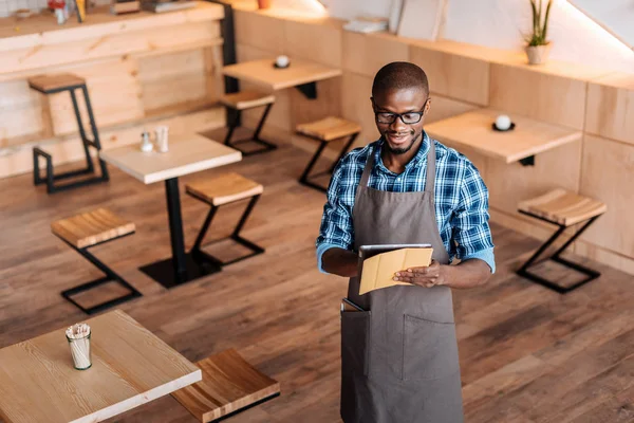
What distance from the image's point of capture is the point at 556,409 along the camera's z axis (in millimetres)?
3635

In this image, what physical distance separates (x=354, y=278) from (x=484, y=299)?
7.72 feet

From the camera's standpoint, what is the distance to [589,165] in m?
4.86

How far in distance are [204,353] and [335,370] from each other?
26.3 inches

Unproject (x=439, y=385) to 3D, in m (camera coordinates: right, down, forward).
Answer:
(0.35, 0.49, 2.40)

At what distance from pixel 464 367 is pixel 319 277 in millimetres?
1208

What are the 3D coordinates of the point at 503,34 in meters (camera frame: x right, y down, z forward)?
(1.20, -1.14, 5.46)

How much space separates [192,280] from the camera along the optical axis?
494 centimetres

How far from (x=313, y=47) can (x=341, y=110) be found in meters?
0.56

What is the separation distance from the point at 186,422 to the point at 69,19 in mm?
4196

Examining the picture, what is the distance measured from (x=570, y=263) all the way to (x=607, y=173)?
555mm

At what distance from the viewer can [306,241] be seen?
212 inches

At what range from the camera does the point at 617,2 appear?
4703 mm

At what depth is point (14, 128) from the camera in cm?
671

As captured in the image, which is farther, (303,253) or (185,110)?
(185,110)

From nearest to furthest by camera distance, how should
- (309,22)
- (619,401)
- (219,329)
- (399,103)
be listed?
(399,103), (619,401), (219,329), (309,22)

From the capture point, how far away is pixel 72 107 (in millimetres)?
6910

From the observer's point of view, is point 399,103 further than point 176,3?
No

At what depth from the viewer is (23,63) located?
6402mm

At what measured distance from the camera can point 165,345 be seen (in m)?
2.89

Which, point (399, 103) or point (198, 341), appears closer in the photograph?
point (399, 103)

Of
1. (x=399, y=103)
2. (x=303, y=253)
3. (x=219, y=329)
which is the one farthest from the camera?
(x=303, y=253)

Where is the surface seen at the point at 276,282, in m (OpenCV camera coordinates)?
(-0.23, 0.41, 4.87)
